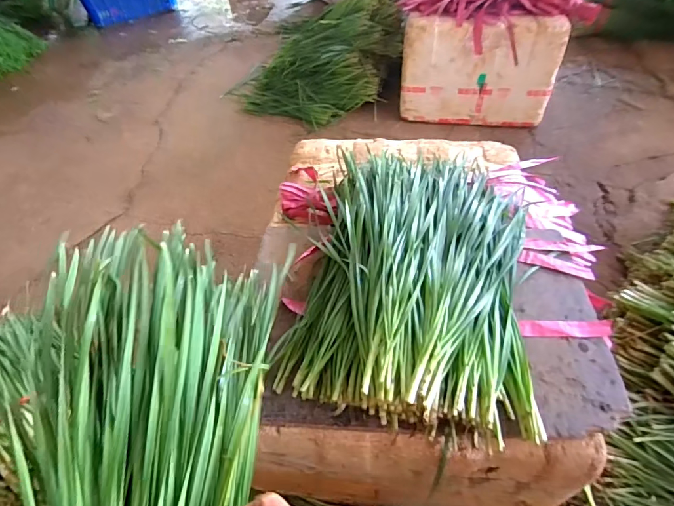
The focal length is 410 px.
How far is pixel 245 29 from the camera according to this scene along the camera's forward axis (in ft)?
6.20

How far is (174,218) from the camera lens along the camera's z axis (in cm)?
113.0

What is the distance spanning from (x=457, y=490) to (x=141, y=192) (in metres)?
1.09

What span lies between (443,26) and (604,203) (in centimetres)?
61.9

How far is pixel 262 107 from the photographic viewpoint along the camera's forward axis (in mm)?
1413

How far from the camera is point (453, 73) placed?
1175mm

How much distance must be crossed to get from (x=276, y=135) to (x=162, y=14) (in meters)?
1.40

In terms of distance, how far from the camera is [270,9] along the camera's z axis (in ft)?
6.56

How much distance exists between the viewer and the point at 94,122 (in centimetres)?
141.0

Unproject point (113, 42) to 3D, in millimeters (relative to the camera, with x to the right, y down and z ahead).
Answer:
(-1037, -973, 1899)

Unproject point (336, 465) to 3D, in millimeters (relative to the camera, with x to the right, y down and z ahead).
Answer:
(-1, 254, 491)

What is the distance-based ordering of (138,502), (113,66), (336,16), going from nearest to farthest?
(138,502) < (336,16) < (113,66)

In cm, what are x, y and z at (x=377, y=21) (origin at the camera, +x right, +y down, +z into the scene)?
(12.8, -73.6, 130.5)

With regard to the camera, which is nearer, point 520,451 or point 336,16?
point 520,451

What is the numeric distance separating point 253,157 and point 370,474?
39.70 inches

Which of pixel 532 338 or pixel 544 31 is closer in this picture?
pixel 532 338

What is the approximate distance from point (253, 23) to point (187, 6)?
0.52 m

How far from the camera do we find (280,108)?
4.551ft

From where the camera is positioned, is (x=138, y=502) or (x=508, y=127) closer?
(x=138, y=502)

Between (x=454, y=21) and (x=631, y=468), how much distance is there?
1.06m

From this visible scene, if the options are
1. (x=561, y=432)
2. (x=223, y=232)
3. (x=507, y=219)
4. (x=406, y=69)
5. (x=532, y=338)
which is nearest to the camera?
(x=561, y=432)

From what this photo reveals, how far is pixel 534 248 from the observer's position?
56.9 centimetres

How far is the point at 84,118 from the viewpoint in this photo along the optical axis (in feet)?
4.69
